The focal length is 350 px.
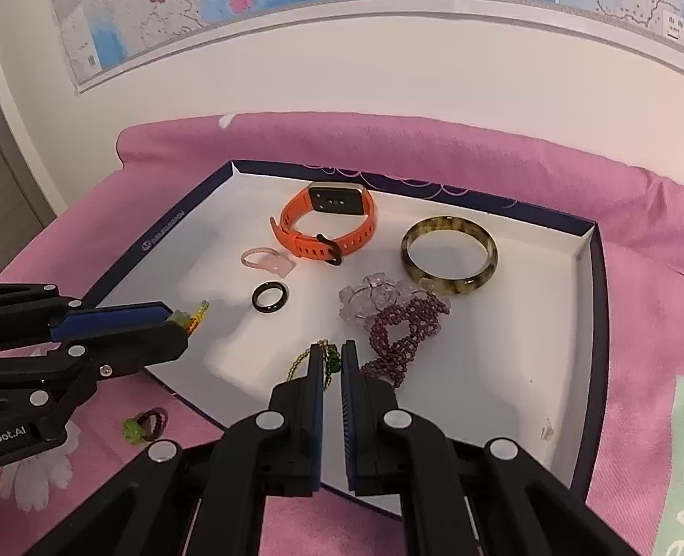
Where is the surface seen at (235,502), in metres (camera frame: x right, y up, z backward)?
(-0.020, -0.043, -0.053)

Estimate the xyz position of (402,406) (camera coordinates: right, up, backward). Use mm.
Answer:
(29, -60, -152)

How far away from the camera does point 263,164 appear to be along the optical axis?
0.905 ft

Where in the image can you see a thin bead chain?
[300,363]

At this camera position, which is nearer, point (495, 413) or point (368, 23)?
point (495, 413)

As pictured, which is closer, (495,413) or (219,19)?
(495,413)

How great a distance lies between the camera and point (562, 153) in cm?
21.6

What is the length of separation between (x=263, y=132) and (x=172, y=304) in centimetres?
21.2

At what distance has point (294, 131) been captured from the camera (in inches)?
12.49

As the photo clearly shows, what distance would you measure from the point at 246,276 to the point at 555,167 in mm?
245

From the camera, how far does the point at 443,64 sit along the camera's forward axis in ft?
0.746

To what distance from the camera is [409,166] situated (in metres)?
0.281

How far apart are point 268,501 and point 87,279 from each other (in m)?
0.260

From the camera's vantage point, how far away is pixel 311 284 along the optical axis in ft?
0.692

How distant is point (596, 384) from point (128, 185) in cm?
51.1

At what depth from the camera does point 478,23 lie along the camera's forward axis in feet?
0.620

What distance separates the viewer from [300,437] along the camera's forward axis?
0.077m

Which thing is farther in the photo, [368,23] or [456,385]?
[368,23]
